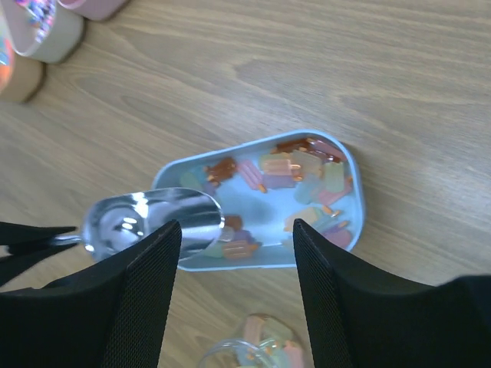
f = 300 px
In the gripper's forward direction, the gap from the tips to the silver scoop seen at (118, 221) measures 4.7 centimetres.
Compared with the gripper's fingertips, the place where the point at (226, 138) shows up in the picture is higher.
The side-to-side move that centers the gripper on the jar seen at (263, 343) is 2.1 centimetres to the right.
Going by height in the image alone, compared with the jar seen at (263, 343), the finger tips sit higher.
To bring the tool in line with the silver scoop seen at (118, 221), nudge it left.
